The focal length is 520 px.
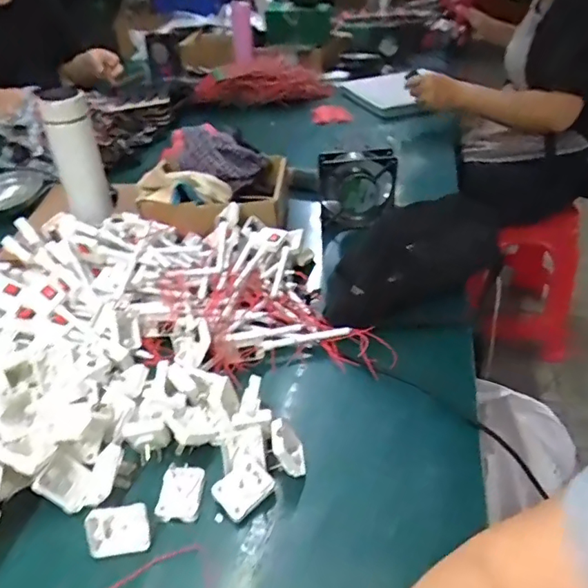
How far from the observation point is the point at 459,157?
1.297 m

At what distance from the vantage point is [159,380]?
56.5cm

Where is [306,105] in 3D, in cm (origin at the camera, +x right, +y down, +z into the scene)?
(3.4, -52.8, 146.0)

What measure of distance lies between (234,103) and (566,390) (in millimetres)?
1293

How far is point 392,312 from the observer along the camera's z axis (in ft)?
2.125

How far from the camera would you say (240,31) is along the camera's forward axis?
1.766m

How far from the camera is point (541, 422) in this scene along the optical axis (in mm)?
778

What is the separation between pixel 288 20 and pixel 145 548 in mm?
1716

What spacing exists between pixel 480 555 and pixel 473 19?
5.809 feet

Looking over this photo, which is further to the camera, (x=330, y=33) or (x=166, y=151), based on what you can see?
(x=330, y=33)

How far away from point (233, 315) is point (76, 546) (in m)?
0.293

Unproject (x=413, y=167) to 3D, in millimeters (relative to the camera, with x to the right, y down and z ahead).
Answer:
(242, -258, 1059)

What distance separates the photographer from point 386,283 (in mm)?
661

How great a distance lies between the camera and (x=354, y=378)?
59.5 cm

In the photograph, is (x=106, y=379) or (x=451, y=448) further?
(x=106, y=379)

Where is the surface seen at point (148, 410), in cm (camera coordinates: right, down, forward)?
(-15.0, 12.0, 53.4)

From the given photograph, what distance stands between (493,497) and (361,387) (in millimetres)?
757

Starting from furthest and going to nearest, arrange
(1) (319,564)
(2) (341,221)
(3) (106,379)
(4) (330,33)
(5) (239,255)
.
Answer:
(4) (330,33) → (2) (341,221) → (5) (239,255) → (3) (106,379) → (1) (319,564)

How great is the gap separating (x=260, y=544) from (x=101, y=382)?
0.814 ft

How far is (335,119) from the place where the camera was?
4.341 feet

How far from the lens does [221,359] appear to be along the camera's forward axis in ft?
1.945

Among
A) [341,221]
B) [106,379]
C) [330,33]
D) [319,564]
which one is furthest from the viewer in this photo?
[330,33]

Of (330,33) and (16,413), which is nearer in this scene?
(16,413)
